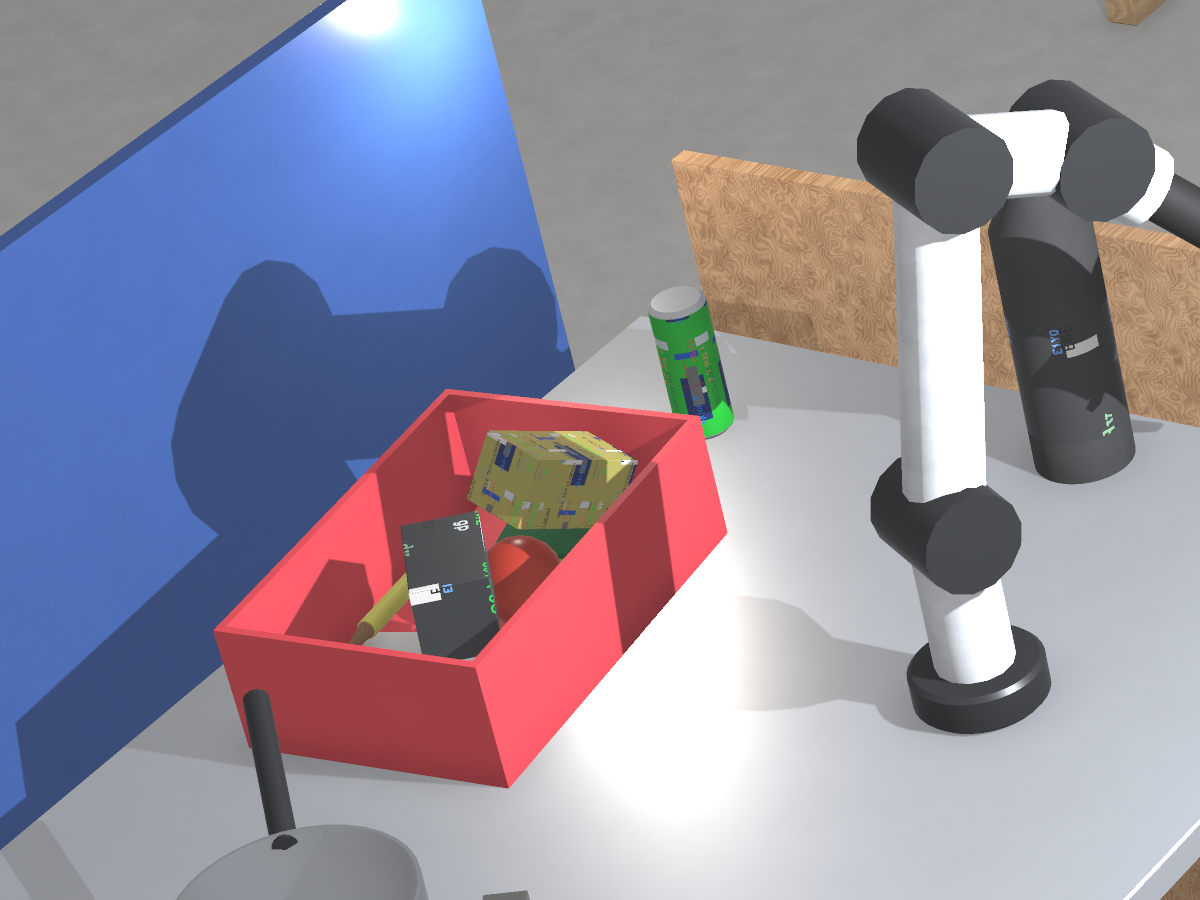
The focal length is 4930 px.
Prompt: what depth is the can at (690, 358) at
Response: 4.36 meters

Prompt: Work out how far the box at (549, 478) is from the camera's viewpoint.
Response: 4.16 meters

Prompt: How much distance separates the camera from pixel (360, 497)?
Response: 4.23 meters

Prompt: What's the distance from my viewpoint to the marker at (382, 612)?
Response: 4.13 meters

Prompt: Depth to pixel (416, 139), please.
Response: 4.51 meters

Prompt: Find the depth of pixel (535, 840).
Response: 3.93 meters

